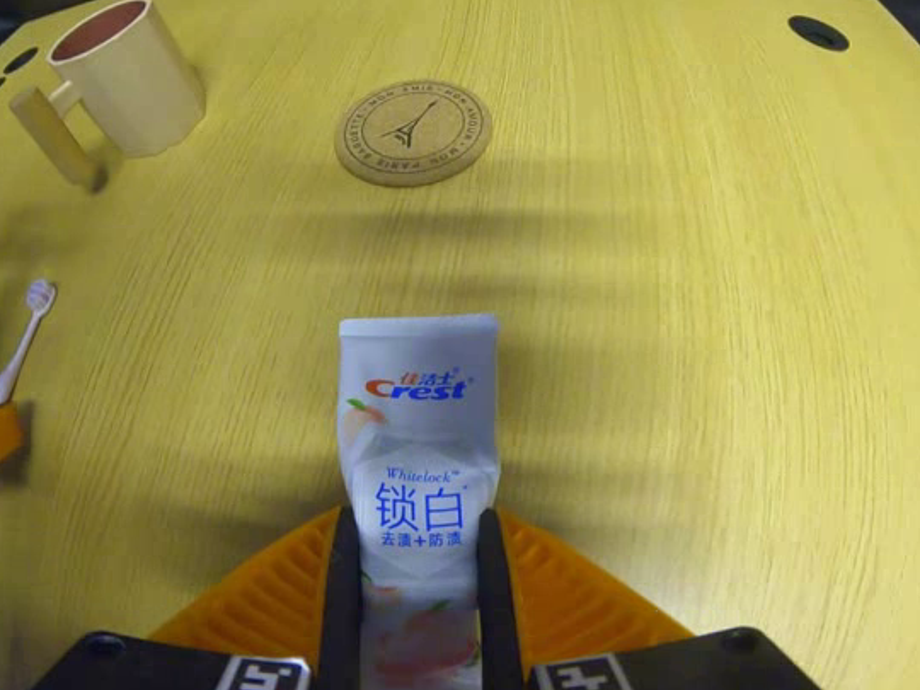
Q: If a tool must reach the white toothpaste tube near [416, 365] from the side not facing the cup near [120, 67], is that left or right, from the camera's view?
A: Right.
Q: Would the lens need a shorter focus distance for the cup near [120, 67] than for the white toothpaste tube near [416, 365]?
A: No.
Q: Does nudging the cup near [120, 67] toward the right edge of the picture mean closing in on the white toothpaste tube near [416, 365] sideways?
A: Yes.
